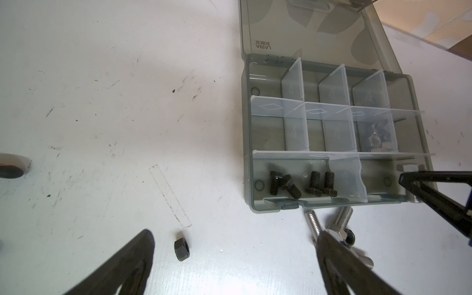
how far forward along the approach axis is the black screw near (276,175) relative to the finger tips
Report lengths in millimetres.
130 mm.
Compared with the jaws, is the black nut near (181,246) on the left or the right?
Left.
hand lined up w/ the black screw near (276,175) to within 40 mm? (Y/N)
N.
In the direction the gripper is pointing, how far off is the black nut near (181,246) in millimetres?
63 mm.
Up-down offset from the TCP line to the black nut near (181,246), per the wrist camera in millimetres?
100 mm down.
